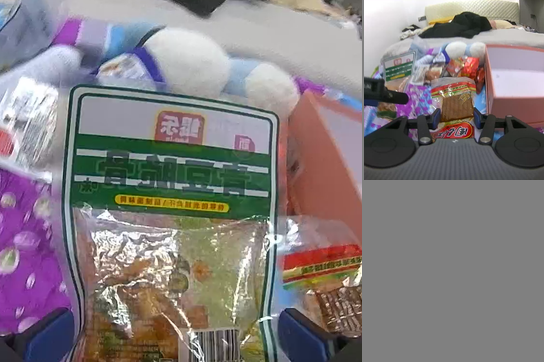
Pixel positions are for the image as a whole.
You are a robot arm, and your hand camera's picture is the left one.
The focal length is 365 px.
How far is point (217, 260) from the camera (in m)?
0.151
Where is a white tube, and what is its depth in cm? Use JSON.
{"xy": [8, 94], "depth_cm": 35.3}
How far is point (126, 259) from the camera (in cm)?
14.8
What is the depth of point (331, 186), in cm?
35.2
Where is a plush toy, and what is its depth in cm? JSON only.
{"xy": [207, 65], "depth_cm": 43.3}
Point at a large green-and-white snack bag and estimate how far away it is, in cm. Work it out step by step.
Location: (173, 234)
Endpoints: (65, 248), (276, 251)
Size in pixels = √((276 − 65)² + (251 − 248)²) = 211 px
Real size ≈ 9.1 cm
Distance = focal length × real size / size in pixels = 365 × 9.1 / 211 = 15.7 cm
